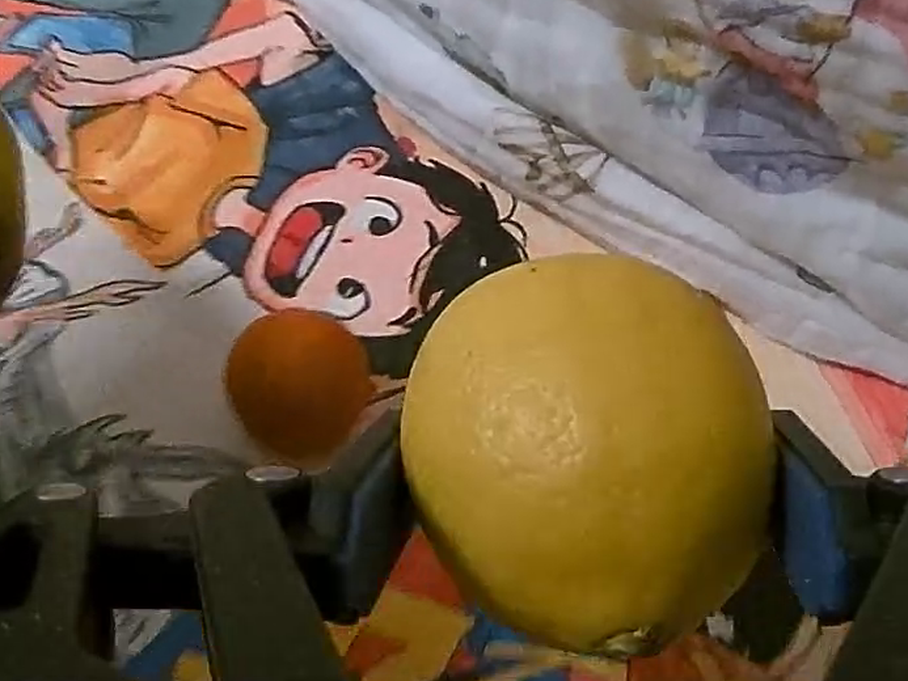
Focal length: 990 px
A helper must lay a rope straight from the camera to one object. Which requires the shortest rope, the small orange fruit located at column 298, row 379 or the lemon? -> The lemon
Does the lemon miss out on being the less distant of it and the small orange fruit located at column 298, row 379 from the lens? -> No
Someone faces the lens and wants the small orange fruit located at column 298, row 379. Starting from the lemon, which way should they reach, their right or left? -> Right
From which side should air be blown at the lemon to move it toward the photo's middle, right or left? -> Right
